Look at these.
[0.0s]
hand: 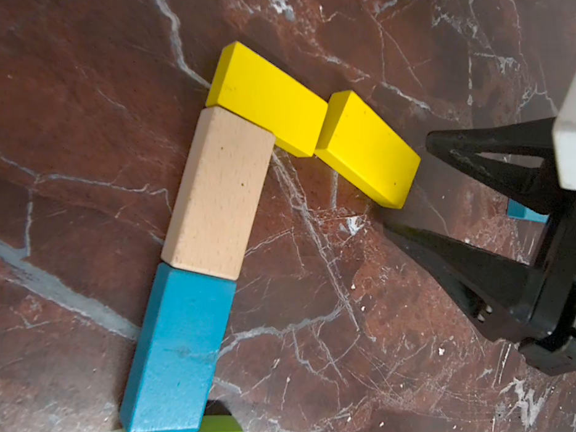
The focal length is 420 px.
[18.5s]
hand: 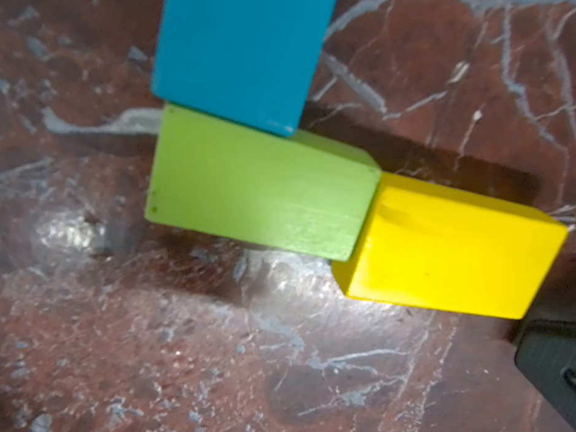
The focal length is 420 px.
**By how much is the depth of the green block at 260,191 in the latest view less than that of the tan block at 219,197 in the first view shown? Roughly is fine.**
0.07 m.

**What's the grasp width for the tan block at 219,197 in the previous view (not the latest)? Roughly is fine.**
Around 0.03 m.

